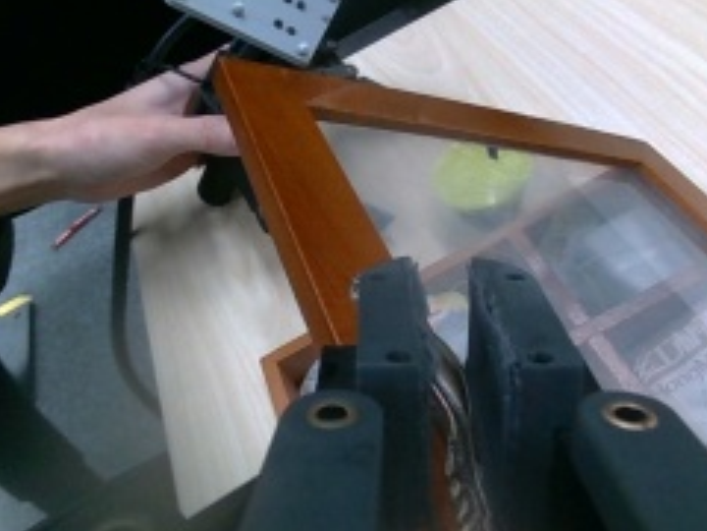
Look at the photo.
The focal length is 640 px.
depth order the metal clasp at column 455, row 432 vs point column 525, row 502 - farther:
The metal clasp at column 455, row 432
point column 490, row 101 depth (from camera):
42.2 cm
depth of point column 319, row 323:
13.9 cm
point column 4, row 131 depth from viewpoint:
36.4 cm
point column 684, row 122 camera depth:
35.4 cm
